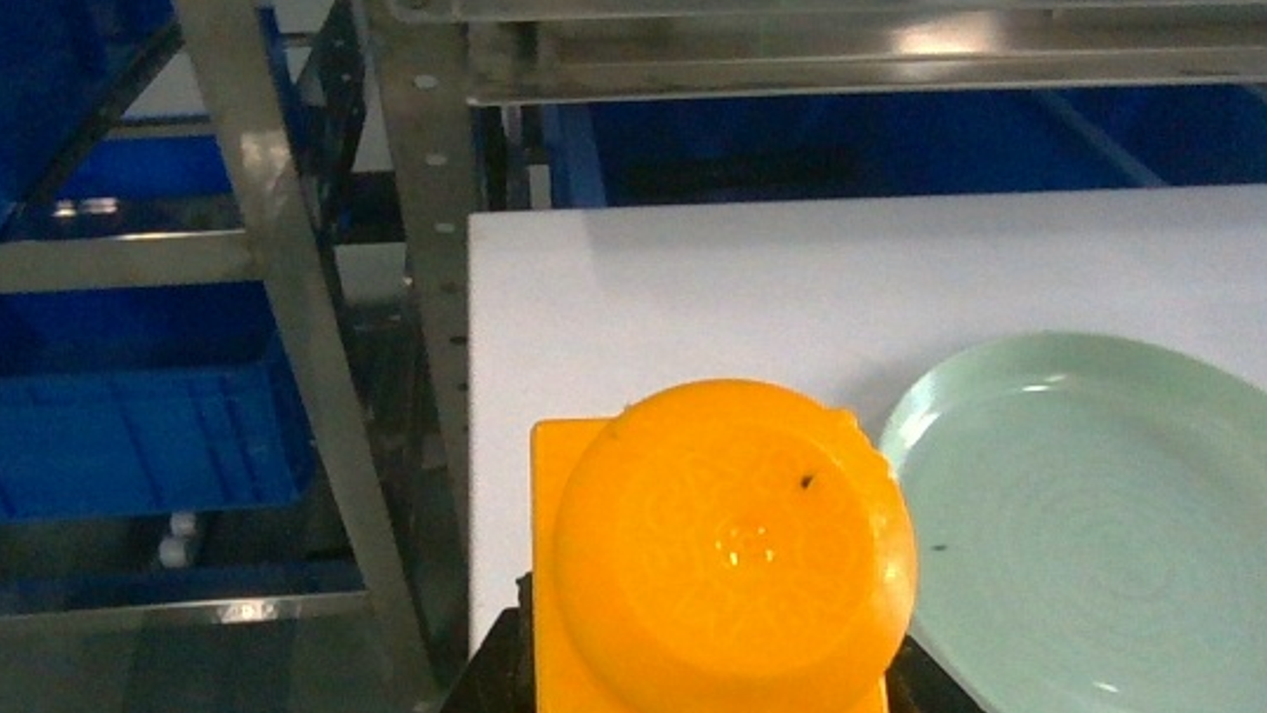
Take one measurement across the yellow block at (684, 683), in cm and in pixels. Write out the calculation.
True size ~ 2.7 cm
Opposite edges: (539, 689), (882, 676)
Apparent size = sqrt((882 - 539)**2 + (689 - 676)**2) = 343 px
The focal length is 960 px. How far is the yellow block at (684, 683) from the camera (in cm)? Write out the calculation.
Distance = focal length * true size / apparent size = 960 * 2.7 / 343 = 7.6 cm
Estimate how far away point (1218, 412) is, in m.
0.367
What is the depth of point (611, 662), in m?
0.073
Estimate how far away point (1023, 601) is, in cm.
31.1
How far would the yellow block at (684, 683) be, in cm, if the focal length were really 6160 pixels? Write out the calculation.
Distance = focal length * true size / apparent size = 6160 * 2.7 / 343 = 48.5 cm
